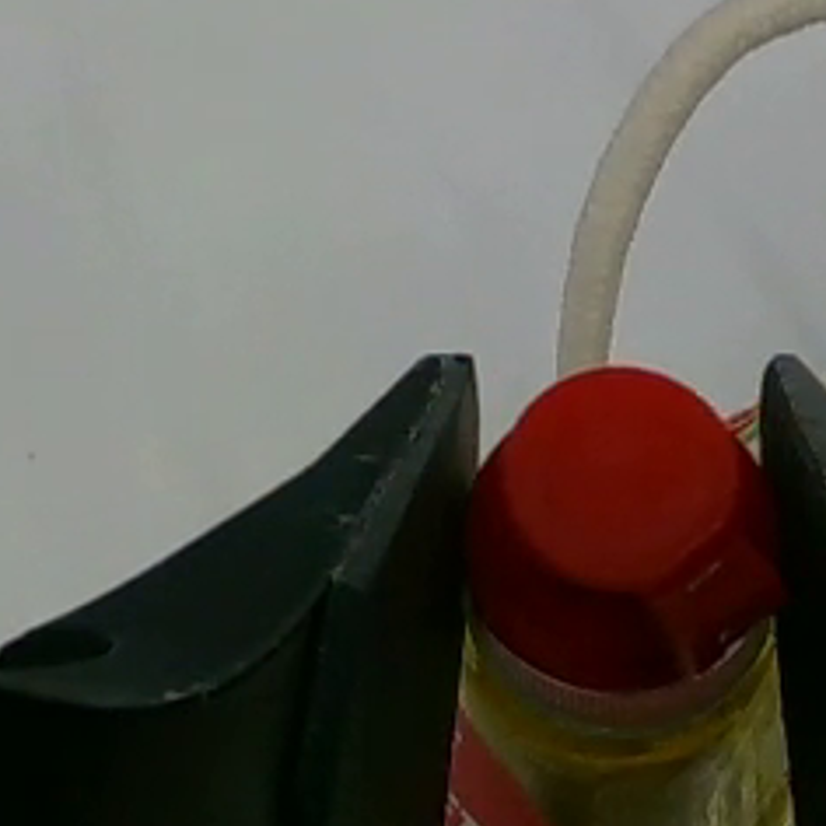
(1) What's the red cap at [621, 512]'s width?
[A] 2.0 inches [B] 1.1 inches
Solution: B
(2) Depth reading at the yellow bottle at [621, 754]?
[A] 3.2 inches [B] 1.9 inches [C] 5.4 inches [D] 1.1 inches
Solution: C
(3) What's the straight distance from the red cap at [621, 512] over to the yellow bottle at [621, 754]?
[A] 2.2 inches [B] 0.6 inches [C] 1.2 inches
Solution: C
